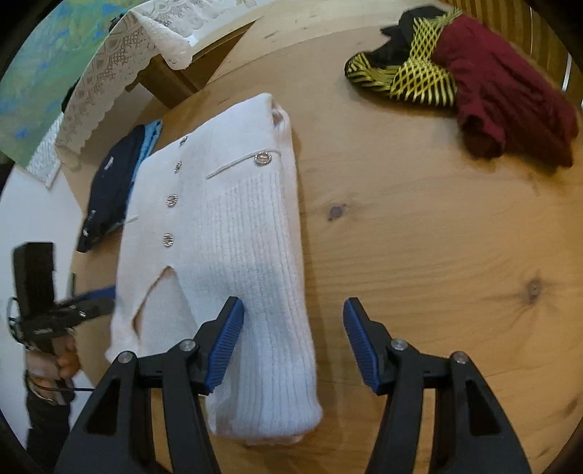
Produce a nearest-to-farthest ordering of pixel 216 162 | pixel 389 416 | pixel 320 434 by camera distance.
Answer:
pixel 389 416, pixel 320 434, pixel 216 162

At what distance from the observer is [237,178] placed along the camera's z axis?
0.15 meters

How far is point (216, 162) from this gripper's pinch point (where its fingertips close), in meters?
0.13

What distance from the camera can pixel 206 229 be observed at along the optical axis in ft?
0.51

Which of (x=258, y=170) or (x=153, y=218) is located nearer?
(x=258, y=170)

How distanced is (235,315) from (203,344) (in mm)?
31

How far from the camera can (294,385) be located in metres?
0.10

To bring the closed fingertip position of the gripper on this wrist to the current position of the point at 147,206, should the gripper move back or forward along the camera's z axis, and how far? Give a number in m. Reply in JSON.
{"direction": "forward", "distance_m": 0.089}

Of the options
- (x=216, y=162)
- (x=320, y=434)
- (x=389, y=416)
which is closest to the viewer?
(x=389, y=416)

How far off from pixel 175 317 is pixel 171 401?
134mm

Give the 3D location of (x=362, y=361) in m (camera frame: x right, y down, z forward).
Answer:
(0.028, 0.047, 0.077)

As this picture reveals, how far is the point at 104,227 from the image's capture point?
334 mm

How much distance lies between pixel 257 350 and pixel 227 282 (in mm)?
45

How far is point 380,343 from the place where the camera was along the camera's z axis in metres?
0.08

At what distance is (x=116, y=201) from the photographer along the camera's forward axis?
32.6 centimetres

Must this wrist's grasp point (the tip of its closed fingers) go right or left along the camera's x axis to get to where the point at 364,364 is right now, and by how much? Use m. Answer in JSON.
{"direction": "right", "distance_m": 0.027}

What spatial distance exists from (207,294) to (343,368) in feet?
0.33

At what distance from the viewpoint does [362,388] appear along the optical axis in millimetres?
105

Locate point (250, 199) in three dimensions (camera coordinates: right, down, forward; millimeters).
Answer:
(-26, -28, 143)

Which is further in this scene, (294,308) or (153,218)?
(153,218)

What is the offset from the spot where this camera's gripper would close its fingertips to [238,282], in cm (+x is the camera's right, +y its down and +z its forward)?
(-3.3, -1.3, 0.1)

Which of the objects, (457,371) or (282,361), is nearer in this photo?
(457,371)

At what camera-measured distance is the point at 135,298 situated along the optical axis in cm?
19.8

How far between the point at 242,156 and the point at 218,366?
14.2 cm

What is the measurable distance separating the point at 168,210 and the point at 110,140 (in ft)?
3.40

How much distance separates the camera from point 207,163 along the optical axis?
17.7 centimetres

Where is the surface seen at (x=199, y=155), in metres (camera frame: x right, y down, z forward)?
(-0.085, -0.082, 0.186)
